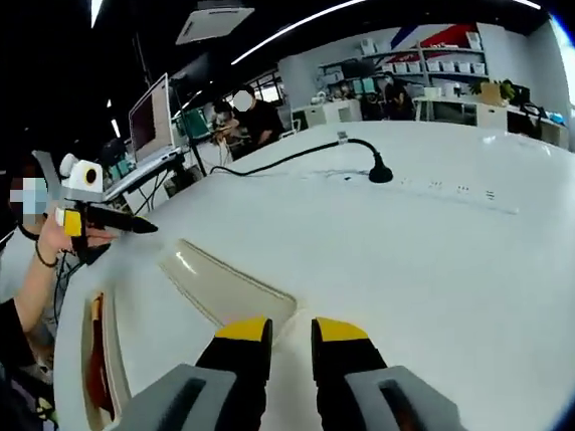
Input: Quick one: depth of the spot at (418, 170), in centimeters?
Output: 28.8 centimeters.
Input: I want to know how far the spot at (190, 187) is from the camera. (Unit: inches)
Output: 23.2 inches.
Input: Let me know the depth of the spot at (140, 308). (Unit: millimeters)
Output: 188 millimeters.
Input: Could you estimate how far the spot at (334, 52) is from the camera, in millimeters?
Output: 3967 millimeters.
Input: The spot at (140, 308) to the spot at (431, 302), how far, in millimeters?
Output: 289 millimeters.
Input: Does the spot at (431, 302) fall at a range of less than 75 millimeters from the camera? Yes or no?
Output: No.
